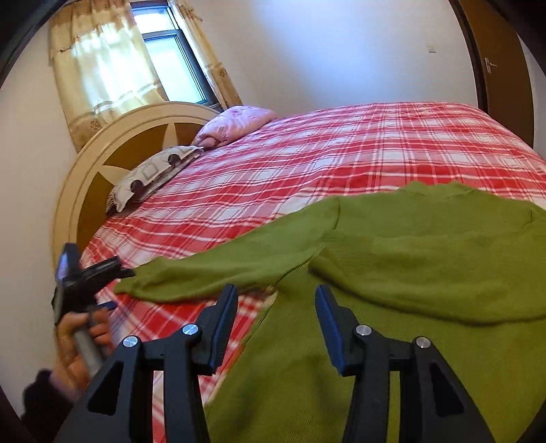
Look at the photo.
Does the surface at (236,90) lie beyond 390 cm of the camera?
nope

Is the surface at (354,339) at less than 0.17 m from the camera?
yep

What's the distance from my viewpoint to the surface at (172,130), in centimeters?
125.1 cm from the camera.

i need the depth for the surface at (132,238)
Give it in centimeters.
Roughly 55.7 cm from the viewpoint.

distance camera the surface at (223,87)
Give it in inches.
59.3 in or so.

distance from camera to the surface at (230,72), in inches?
Looks like 65.3 in.

